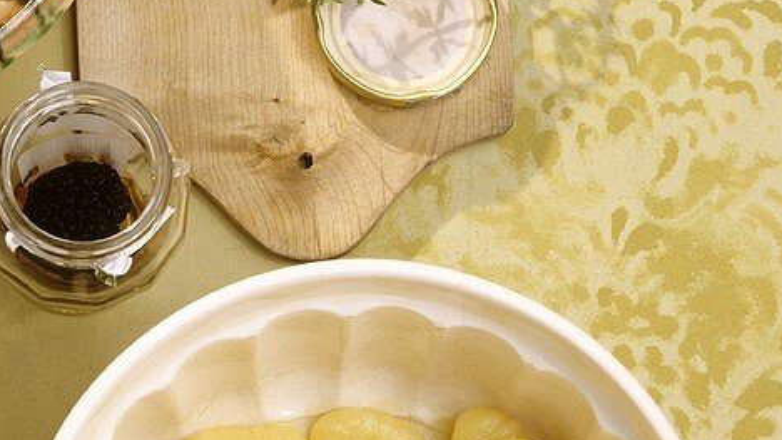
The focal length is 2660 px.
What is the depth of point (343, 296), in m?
0.756
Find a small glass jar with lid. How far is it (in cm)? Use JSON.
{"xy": [79, 194], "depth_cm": 77.2}
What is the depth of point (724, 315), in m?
0.819
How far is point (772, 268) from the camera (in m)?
0.823
